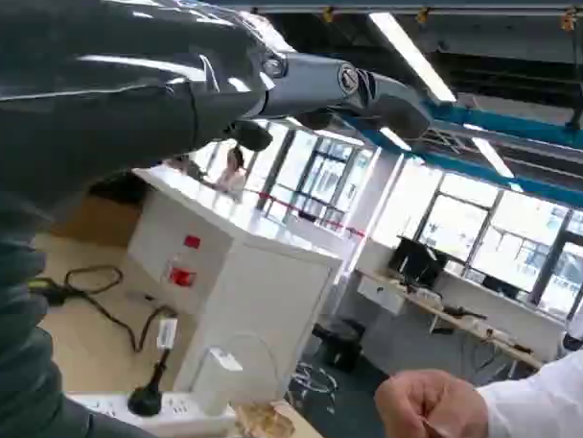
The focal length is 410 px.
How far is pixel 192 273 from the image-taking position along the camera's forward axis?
803 millimetres

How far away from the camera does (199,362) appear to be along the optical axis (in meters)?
0.532

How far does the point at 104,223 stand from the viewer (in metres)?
1.060

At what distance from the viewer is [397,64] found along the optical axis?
4.064 meters

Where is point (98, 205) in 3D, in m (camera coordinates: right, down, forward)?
(-0.468, -0.034, 1.041)

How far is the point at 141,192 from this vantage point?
1107mm

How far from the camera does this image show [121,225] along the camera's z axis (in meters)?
1.085

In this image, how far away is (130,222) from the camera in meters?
1.098

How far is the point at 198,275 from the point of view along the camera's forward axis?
0.804 m

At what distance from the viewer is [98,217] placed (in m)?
1.048
